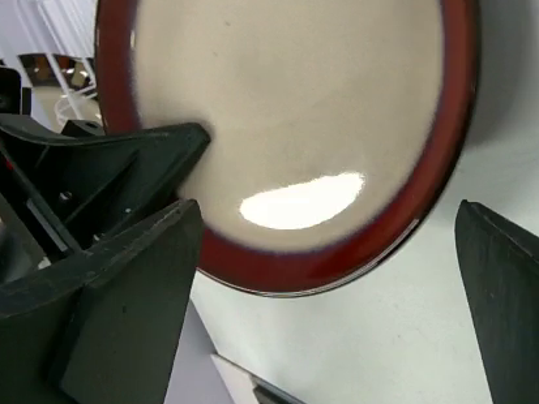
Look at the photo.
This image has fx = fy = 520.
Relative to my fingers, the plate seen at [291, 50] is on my left.
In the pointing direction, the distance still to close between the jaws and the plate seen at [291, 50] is 0.087 meters.
